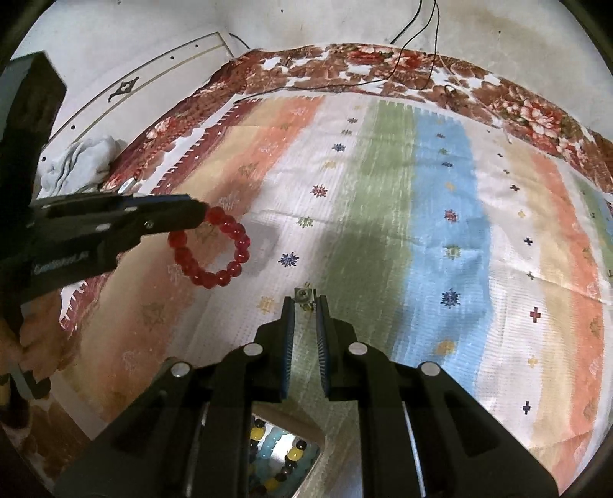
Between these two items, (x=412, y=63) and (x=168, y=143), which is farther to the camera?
(x=412, y=63)

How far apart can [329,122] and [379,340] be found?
42.1 centimetres

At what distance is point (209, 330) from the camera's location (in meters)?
0.231

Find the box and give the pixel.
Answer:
(284, 456)

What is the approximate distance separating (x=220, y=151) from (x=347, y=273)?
36.6 cm

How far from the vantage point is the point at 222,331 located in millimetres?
231

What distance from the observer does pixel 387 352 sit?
0.656 ft

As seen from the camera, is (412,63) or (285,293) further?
(412,63)

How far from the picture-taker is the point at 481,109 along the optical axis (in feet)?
1.474

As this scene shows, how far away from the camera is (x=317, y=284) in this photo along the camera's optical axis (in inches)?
9.90

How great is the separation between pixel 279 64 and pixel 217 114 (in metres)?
0.361

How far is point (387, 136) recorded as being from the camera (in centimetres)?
39.0

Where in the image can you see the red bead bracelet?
(215,249)

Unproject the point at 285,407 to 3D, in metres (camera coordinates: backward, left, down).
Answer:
(-0.185, 0.020, 0.152)

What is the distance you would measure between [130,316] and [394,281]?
1.108 feet

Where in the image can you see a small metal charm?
(304, 295)

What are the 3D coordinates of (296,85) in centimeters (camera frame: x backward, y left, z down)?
(-58.6, 3.1, -48.7)

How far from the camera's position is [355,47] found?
0.660 metres

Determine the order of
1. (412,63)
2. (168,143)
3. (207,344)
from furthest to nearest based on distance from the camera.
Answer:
(412,63) > (168,143) > (207,344)

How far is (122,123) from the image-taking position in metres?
0.546
